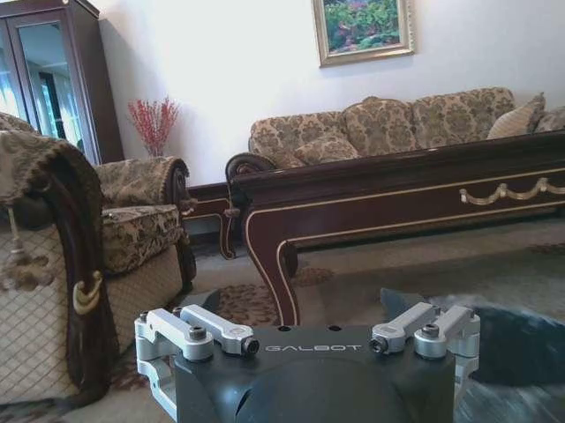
Distance between point 384,69 and point 378,82 please
Answer in metres.
0.12 metres
Distance between point 406,67 and point 353,54 please
Answer in metres.
0.46 metres
Distance between point 126,299 and point 116,52 please
Answer in metres.
2.64 metres
Where along the depth axis is point 126,299, counting from the camera (metres)?
1.07 metres
How far back from the lens is point 116,52 (metres)?
2.91 metres
Depth of point 378,82 from the viewer (metres)?
2.91 metres
